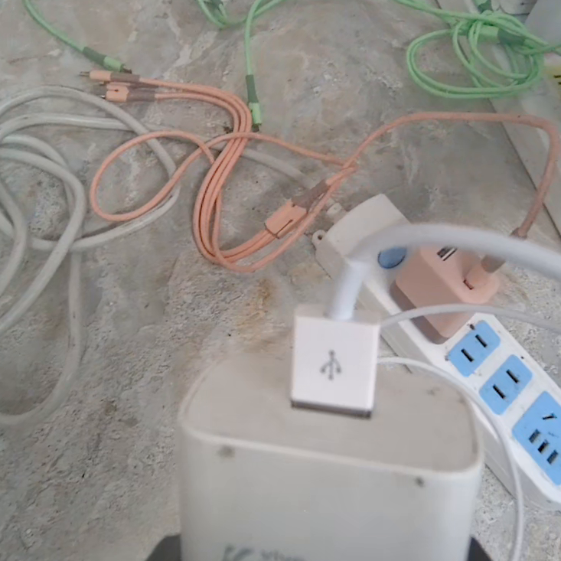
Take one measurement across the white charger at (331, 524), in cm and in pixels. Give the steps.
True size ≈ 4.2 cm
Edges: (180, 524), (471, 524)
Apparent size = 471 − 180 = 291 px
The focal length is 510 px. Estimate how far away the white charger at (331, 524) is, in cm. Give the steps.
Depth = focal length × true size ÷ apparent size = 510 × 4.2 ÷ 291 = 7.4 cm
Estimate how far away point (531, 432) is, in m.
0.267
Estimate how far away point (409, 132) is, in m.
0.374
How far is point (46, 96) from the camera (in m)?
0.331
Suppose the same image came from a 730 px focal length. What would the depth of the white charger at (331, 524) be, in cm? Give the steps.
Depth = focal length × true size ÷ apparent size = 730 × 4.2 ÷ 291 = 10.5 cm
